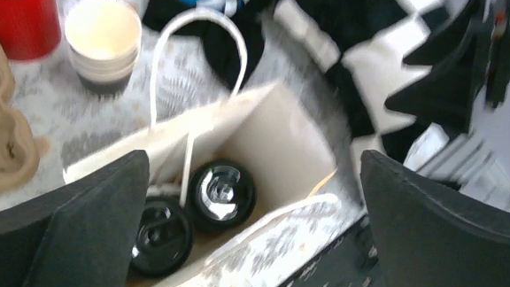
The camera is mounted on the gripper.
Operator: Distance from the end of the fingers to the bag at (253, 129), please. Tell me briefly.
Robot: Measured from the fingertips, the bag at (253, 129) is 0.31 metres away.
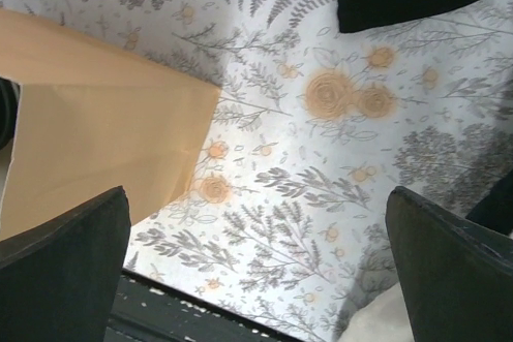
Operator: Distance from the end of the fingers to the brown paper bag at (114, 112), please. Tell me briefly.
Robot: Measured from the fingertips, the brown paper bag at (114, 112) is 0.12 metres away.
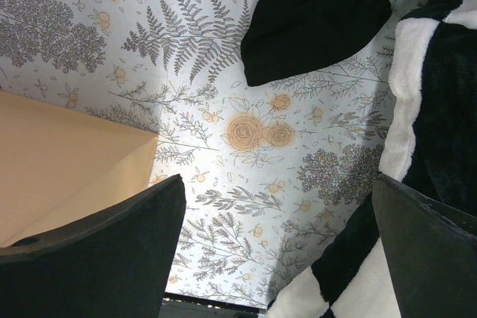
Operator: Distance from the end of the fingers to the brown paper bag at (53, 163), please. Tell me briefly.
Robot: Measured from the fingertips, the brown paper bag at (53, 163) is 0.18 metres away.
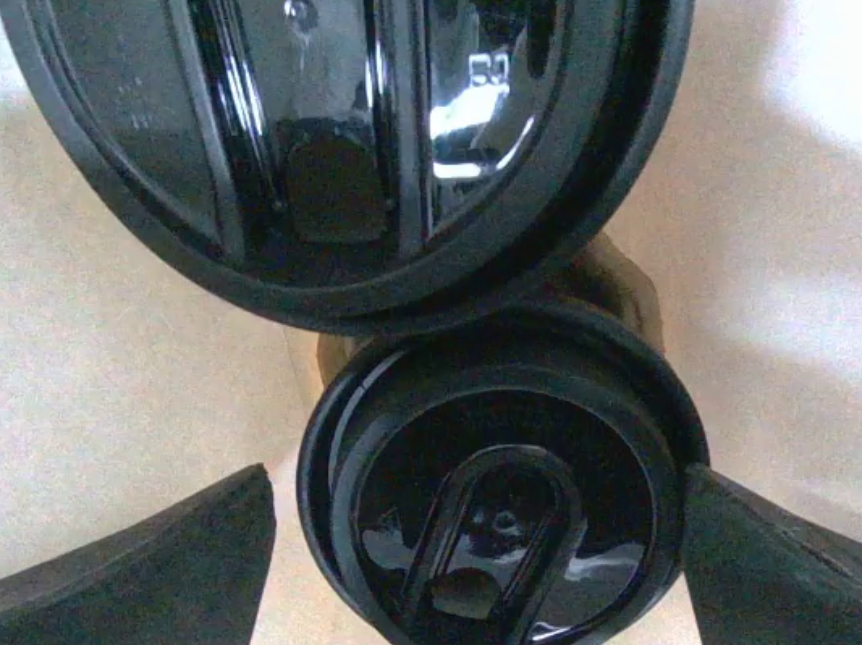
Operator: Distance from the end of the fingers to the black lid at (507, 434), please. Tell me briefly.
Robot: Measured from the fingertips, the black lid at (507, 434) is 0.02 metres away.
